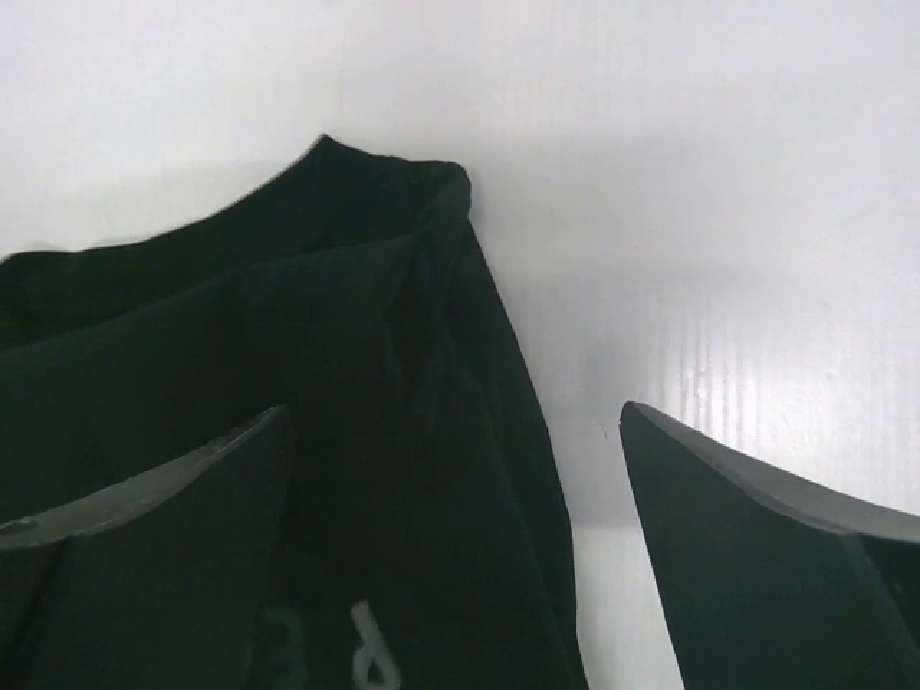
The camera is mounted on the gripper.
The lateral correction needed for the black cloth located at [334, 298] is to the left.
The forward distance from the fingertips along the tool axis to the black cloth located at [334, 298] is 2 inches.
